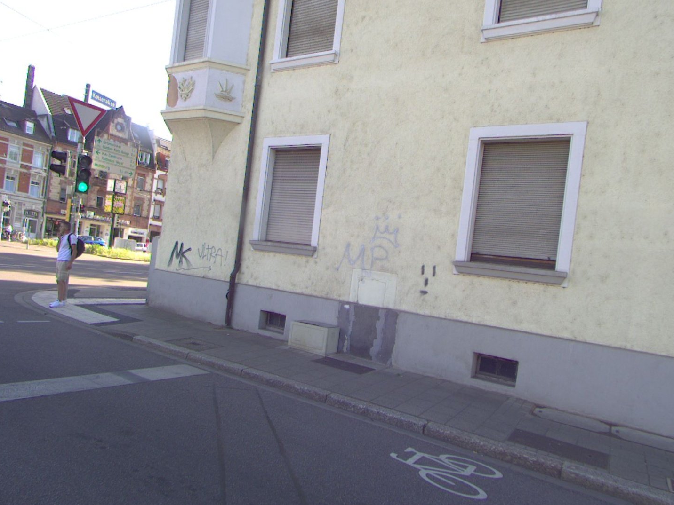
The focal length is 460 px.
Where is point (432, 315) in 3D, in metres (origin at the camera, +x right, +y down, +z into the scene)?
(1.44, 0.92, 6.94)

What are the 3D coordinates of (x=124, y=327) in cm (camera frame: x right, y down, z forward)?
(-372, 128, 816)

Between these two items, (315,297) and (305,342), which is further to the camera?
(315,297)

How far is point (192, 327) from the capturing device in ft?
28.5

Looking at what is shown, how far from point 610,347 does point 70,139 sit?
231ft

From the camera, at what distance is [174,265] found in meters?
10.1

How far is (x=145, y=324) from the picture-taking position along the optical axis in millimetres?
8619

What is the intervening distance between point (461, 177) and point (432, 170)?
1.56 ft

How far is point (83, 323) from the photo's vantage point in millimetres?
8317

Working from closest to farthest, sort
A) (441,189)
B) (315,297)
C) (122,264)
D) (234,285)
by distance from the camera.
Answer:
(441,189) → (315,297) → (234,285) → (122,264)

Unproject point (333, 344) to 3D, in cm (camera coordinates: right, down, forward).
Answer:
(-5, 144, 748)

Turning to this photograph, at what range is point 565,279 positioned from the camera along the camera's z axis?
19.5ft

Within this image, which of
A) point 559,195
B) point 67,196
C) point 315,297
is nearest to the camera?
point 559,195

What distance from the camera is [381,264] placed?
7481mm

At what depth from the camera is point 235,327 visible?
8934mm

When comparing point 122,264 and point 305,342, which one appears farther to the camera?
point 122,264

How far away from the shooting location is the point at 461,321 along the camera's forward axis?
6.68m

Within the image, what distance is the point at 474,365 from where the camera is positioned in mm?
6533

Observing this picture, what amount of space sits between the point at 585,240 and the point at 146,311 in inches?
333

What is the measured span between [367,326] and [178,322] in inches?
155

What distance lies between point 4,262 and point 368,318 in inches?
693

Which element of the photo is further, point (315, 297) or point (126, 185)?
point (126, 185)

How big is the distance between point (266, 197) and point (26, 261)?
1684 centimetres
